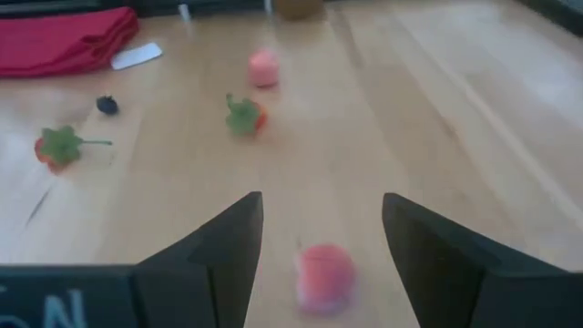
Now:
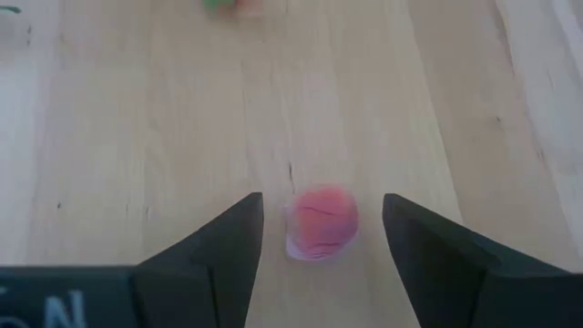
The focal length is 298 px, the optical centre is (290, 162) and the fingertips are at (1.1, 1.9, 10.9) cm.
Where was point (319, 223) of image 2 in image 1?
[321, 269]
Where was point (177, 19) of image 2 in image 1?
[214, 141]
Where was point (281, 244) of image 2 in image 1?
[292, 295]
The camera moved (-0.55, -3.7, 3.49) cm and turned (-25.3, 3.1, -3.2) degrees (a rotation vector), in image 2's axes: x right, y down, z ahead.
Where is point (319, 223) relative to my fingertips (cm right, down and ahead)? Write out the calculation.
In image 1: (321, 269)
Lens distortion: small
With the camera's turn undone = (321, 269) rotated by (25.3, -3.1, 3.2) degrees = (301, 134)
Shift in y = 134 - 223 = -89 px
Pixels from centre = 134 - 162 = -28 px
Depth = (focal length * move down - pixels from centre * move ahead) / shift = (298 * (-3.7) - (-28) * 3.49) / (-89) = (-1102.6 - (-97.72)) / (-89) = -1004.88 / (-89) = 11.3 cm
Right of the camera = (x - centre x) * depth / focal length = (319 - 290) * 11.3 / 298 = 1.1 cm
Down from the camera = (y - centre y) * depth / focal length = (223 - 162) * 11.3 / 298 = 2.3 cm
Offset = (right, down, depth) - fingertips = (1.1, 2.3, 11.3) - (1.1, 1.9, 10.9) = (0.0, 0.4, 0.4) cm
Between the fingers? yes
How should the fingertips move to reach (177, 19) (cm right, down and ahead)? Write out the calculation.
In image 1: (214, 141)
Lens distortion: small
With the camera's turn undone = (214, 141) rotated by (25.3, -3.1, 3.2) degrees = (189, -13)
Shift in y = -13 - 19 = -32 px
Pixels from centre = -13 - 162 = -175 px
Depth = (focal length * move down - pixels from centre * move ahead) / shift = (298 * (-3.7) - (-175) * 3.49) / (-32) = (-1102.6 - (-610.75)) / (-32) = -491.85 / (-32) = 15.4 cm
Right of the camera = (x - centre x) * depth / focal length = (177 - 290) * 15.4 / 298 = -5.8 cm
Down from the camera = (y - centre y) * depth / focal length = (19 - 162) * 15.4 / 298 = -7.4 cm
Offset = (right, down, depth) - fingertips = (-5.8, -7.4, 15.4) - (1.1, 1.9, 10.9) = (-6.9, -9.3, 4.5) cm
Between the fingers? no
